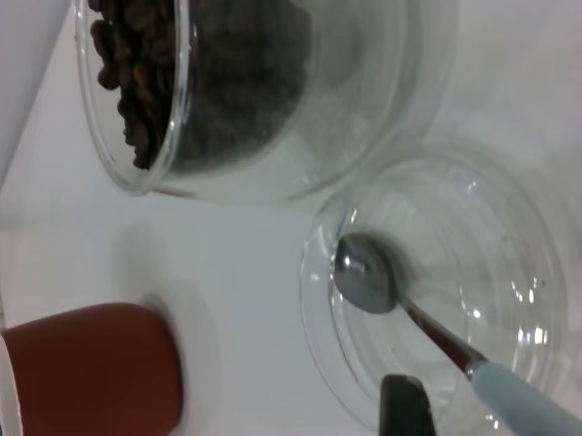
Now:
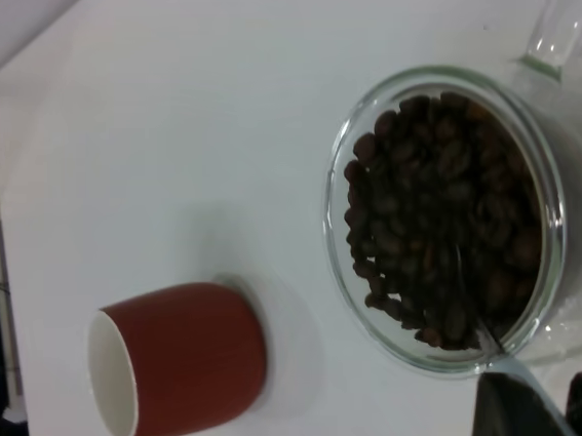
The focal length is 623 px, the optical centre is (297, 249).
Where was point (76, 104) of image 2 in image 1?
[40, 194]
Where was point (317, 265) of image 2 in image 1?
[201, 243]
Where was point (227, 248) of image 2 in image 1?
[142, 268]
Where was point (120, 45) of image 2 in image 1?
[59, 120]
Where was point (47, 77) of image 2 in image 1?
[22, 182]
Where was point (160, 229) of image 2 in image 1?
[100, 280]
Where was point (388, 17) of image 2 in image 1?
out of view
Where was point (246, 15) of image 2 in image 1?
hidden
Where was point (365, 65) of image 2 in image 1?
hidden
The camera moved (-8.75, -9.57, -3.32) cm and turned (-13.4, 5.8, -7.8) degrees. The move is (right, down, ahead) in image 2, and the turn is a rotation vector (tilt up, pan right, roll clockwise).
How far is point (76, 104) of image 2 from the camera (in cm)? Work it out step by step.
Match in image 1: (40, 194)
Lens distortion: small
Corrected for the turn = (40, 194) rotated by (13.4, -5.8, 7.8) degrees = (-34, -9)
Disparity in y = -9 - 104 = -113 px
Pixels from centre = -9 - 249 = -258 px
Depth = (focal length * move down - pixels from centre * move ahead) / disparity = (623 * (-9.57) - (-258) * (-3.32)) / (-113) = (-5962.11 - 856.56) / (-113) = -6818.67 / (-113) = 60.3 cm
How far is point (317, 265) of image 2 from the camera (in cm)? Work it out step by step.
Match in image 1: (201, 243)
Lens distortion: small
Corrected for the turn = (201, 243) rotated by (13.4, -5.8, 7.8) degrees = (143, 74)
Disparity in y = 74 - 265 = -191 px
Pixels from centre = 74 - 249 = -175 px
Depth = (focal length * move down - pixels from centre * move ahead) / disparity = (623 * (-9.57) - (-175) * (-3.32)) / (-191) = (-5962.11 - 581) / (-191) = -6543.11 / (-191) = 34.3 cm
